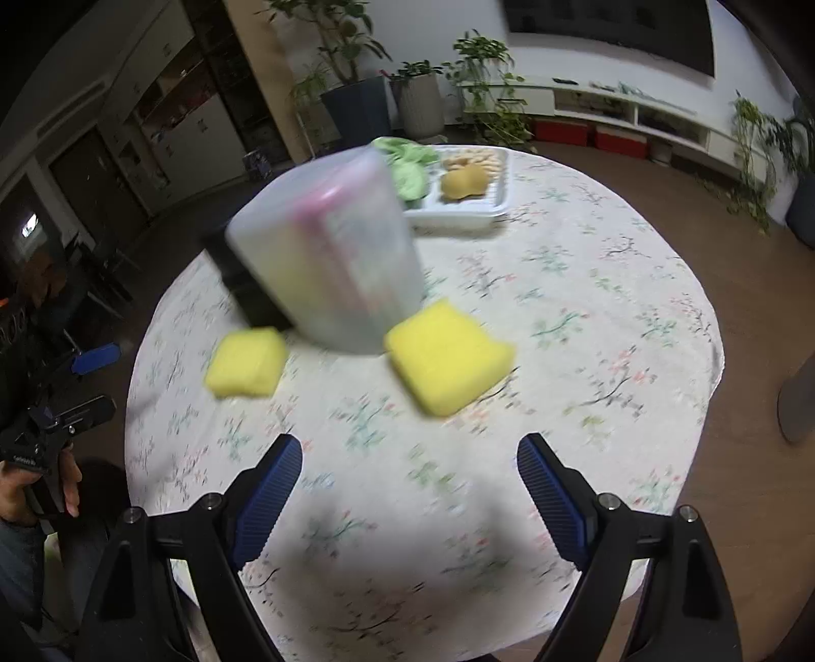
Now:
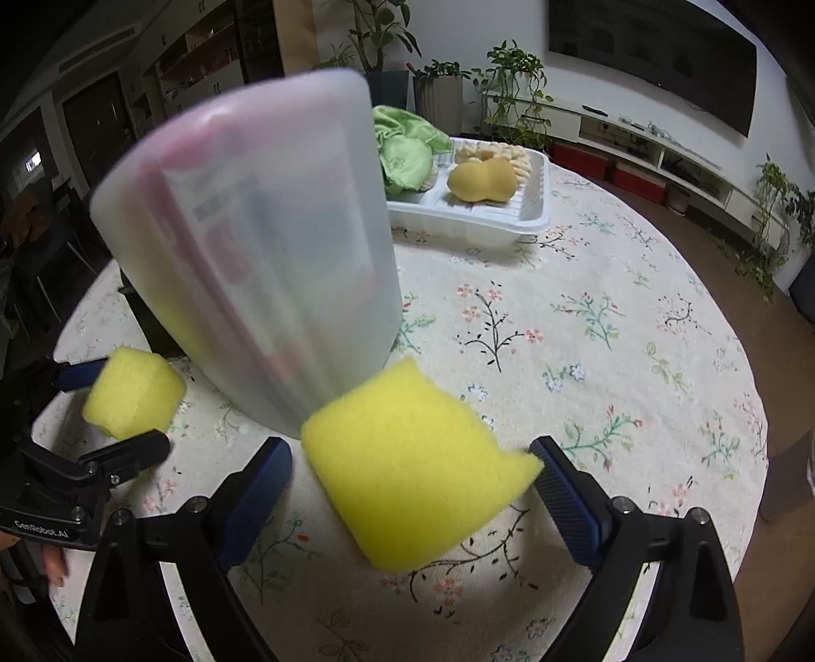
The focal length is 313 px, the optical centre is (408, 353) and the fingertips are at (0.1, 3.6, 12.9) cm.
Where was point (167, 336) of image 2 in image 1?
[276, 313]
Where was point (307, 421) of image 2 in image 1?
[385, 337]
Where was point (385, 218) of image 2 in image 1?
[407, 224]
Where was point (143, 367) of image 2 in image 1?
[258, 338]
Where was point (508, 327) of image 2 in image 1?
[492, 275]
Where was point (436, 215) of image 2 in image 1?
[436, 214]
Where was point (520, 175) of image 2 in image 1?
[492, 171]
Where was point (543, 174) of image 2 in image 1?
[507, 168]
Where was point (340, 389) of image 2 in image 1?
[401, 318]
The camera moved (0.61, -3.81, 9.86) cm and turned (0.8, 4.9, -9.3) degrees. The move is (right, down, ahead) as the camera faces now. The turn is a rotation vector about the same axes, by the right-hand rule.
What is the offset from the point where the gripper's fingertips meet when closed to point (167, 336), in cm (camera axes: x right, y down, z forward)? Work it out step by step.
In image 1: (276, 313)
Lens distortion: too large to triangulate
Estimated depth ≈ 14.8 cm
Right of the camera ≈ -14.6 cm
Down from the camera ≈ -1.1 cm
From the fingertips = (right, down, depth) - fingertips = (-14.6, -1.1, 14.8) - (0.1, 3.6, 12.9) = (-14.7, -4.7, 1.9) cm
Between the fingers? no
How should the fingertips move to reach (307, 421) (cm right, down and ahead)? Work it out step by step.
In image 1: (385, 337)
Lens distortion: small
Without the rotation = (385, 337) rotated by (-0.8, -4.9, 9.3) degrees = (361, 336)
Parallax in y = 336 - 421 = -85 px
Pixels from centre = 336 - 353 = -17 px
Depth = (focal length · move down - pixels from centre · move ahead) / parallax = (313 · (-3.81) - (-17) · 9.86) / (-85) = (-1192.53 - (-167.62)) / (-85) = -1024.91 / (-85) = 12.1 cm
Right of the camera ≈ -4.0 cm
Down from the camera ≈ 2.8 cm
From the fingertips = (right, down, depth) - fingertips = (-4.0, 2.8, 12.1) - (0.1, 3.6, 12.9) = (-4.1, -0.8, -0.8) cm
Between the fingers? maybe
